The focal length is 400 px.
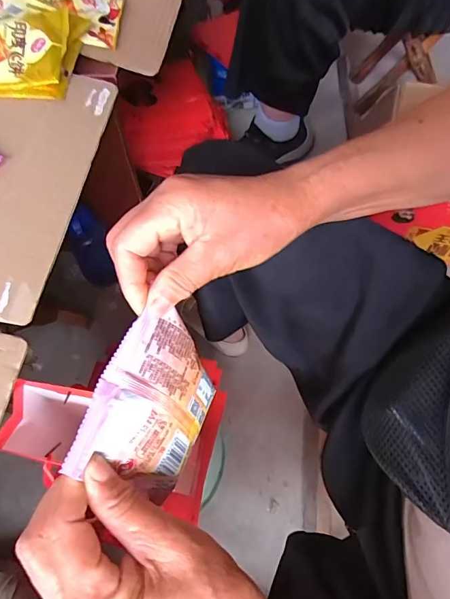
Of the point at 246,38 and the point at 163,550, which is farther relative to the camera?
the point at 246,38

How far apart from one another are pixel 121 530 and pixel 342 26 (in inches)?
29.36

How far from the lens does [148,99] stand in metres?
0.894

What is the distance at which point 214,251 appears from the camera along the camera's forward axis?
0.237 m

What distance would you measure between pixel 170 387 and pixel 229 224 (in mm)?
103

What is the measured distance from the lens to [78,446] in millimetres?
198

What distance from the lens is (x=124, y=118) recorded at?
845 millimetres

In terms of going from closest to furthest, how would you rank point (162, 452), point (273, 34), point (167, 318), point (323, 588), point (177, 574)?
point (177, 574), point (162, 452), point (167, 318), point (323, 588), point (273, 34)

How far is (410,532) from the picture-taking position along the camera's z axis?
0.298 metres

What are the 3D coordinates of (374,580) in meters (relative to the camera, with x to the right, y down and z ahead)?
(0.118, 0.224, 0.311)

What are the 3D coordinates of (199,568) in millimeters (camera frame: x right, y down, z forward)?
(-13, 130, 185)

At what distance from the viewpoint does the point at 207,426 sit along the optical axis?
0.683 m

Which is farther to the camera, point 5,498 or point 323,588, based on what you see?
point 5,498

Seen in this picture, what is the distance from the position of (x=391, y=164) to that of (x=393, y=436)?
19.4 centimetres

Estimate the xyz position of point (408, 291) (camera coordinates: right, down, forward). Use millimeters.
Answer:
(161, -6, 362)

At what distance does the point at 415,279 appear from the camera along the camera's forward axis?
14.34 inches

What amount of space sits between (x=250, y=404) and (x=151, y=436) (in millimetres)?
583

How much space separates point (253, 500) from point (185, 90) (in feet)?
2.763

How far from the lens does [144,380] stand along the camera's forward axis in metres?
0.232

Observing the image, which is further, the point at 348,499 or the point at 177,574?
the point at 348,499

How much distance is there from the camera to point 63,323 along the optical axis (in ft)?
2.733

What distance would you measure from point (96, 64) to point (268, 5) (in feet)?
0.918

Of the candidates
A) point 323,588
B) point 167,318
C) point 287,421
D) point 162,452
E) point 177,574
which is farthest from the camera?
point 287,421
